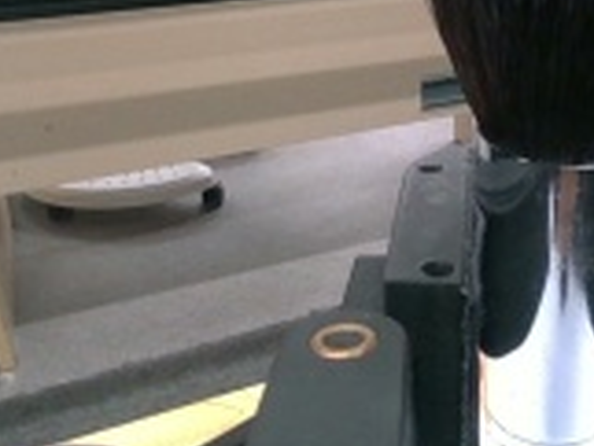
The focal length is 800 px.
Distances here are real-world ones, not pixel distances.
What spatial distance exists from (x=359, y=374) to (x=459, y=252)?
0.019 m

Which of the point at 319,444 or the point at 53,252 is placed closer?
the point at 319,444

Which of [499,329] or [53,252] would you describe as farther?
[53,252]

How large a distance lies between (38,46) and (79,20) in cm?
7.0

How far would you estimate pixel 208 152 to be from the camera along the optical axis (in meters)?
1.466

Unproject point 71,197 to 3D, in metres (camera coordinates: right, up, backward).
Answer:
(-0.464, 0.060, -1.856)

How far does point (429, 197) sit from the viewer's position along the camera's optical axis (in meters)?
0.093

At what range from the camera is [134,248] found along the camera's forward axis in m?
1.836

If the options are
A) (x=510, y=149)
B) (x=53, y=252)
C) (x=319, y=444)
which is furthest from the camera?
(x=53, y=252)

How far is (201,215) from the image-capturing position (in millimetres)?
1947

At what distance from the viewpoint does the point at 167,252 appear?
181.3cm

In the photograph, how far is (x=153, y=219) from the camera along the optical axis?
1.953 metres

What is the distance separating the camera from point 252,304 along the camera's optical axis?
5.303ft

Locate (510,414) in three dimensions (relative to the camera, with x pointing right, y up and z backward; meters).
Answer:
(0.027, -0.024, -0.099)

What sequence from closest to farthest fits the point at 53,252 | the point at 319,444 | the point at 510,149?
the point at 319,444 < the point at 510,149 < the point at 53,252

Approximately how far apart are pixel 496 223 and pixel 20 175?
138.0 centimetres

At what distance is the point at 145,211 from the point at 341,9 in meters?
0.802

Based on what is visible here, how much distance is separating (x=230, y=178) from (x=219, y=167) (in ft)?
0.249

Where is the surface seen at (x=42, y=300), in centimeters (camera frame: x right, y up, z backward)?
(-47.2, -14.5, -169.4)

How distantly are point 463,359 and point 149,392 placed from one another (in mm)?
1394

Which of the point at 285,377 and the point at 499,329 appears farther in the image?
the point at 499,329

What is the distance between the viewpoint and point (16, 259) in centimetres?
183.5

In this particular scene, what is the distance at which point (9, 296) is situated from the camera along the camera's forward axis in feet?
5.544
